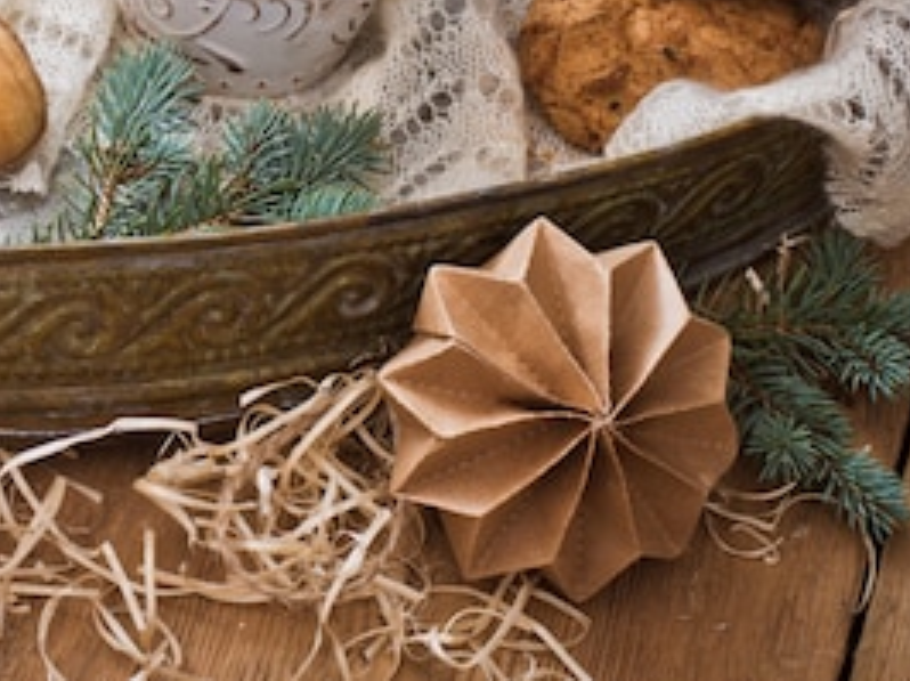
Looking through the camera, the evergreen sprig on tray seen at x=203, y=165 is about 33.4 inches away.
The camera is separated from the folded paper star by 31.3 inches.
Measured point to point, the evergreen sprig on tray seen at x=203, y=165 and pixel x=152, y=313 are 1.9 inches apart.
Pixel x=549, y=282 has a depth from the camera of 31.6 inches.
